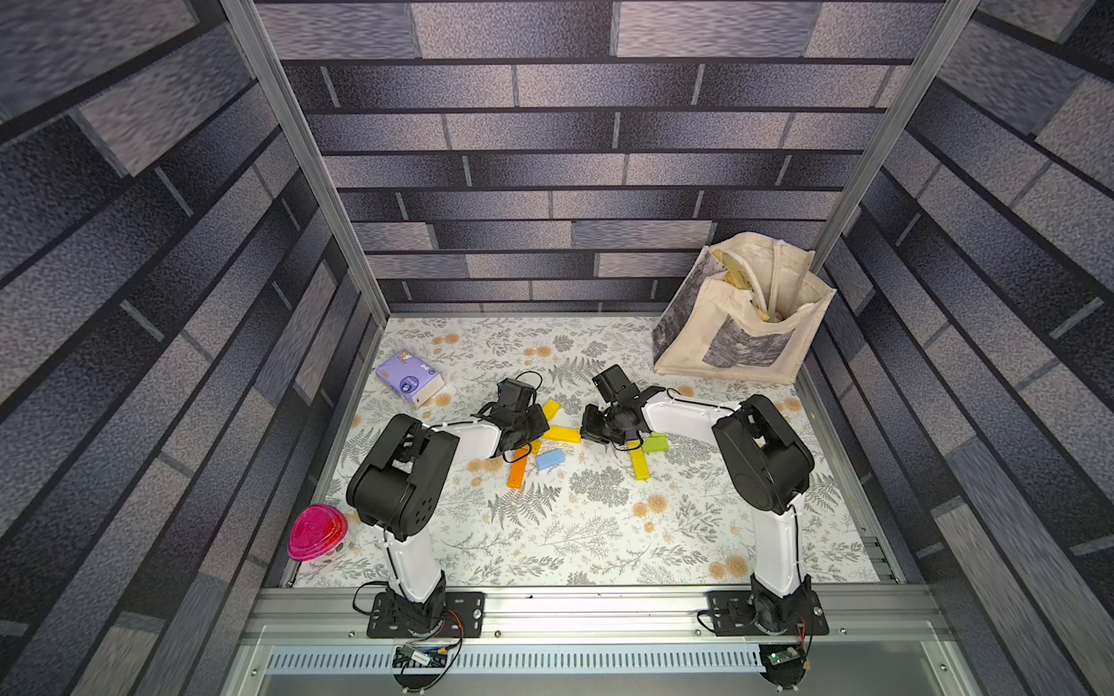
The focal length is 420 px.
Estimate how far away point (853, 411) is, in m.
0.979
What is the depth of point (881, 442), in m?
0.896
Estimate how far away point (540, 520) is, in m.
0.866
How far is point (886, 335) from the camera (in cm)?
88.1
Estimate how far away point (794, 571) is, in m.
0.622
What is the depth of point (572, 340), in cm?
118.2
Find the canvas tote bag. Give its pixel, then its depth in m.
(740, 306), 0.889 m
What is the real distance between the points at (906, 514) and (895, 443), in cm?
13.5
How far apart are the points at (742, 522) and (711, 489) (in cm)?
8.3
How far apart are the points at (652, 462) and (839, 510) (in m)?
0.392
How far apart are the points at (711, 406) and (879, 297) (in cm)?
57.7
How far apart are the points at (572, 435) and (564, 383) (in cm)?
15.8
